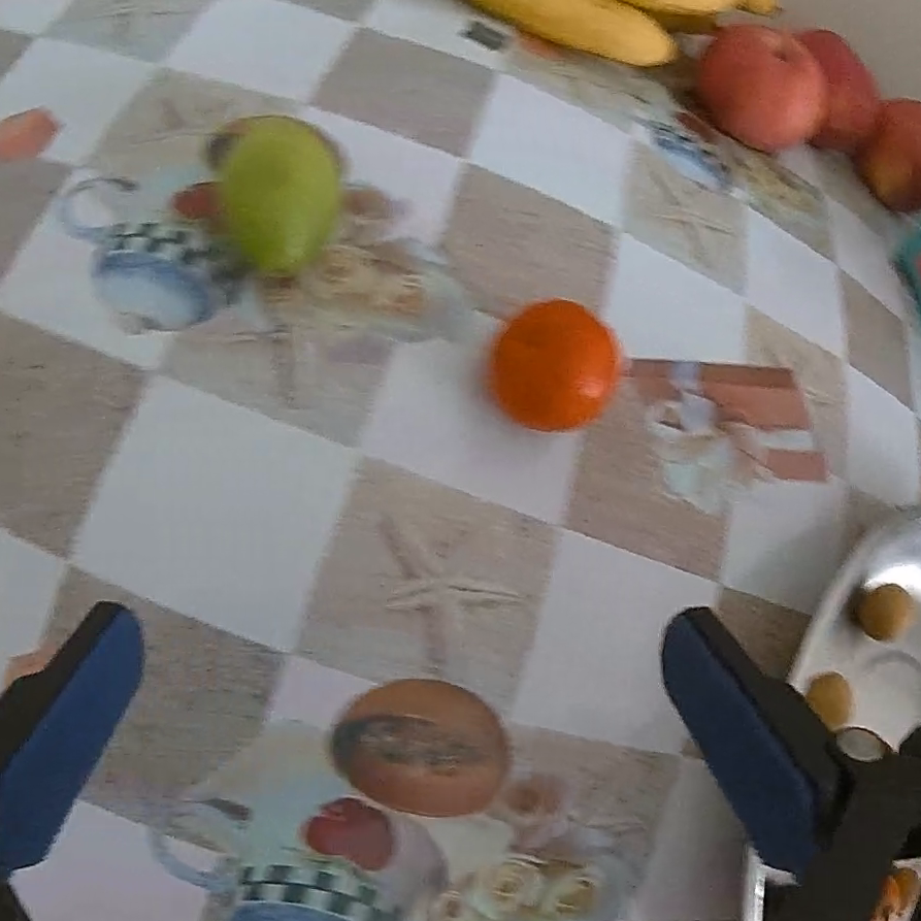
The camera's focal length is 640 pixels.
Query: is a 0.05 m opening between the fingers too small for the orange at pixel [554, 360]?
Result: nope
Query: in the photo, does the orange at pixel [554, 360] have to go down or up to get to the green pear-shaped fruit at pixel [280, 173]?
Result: up
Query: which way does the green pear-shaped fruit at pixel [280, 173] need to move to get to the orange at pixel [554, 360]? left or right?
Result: right
